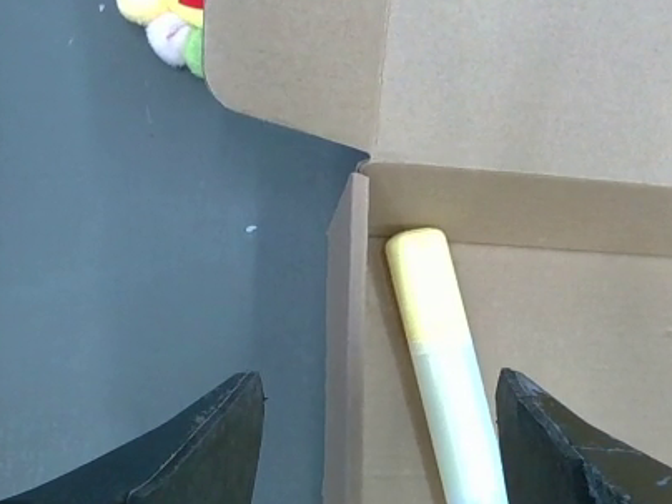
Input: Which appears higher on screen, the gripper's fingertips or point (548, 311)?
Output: Point (548, 311)
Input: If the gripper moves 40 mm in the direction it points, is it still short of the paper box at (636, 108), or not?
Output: Yep
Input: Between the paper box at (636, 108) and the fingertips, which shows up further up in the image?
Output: The paper box at (636, 108)
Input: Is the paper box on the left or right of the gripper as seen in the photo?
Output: right
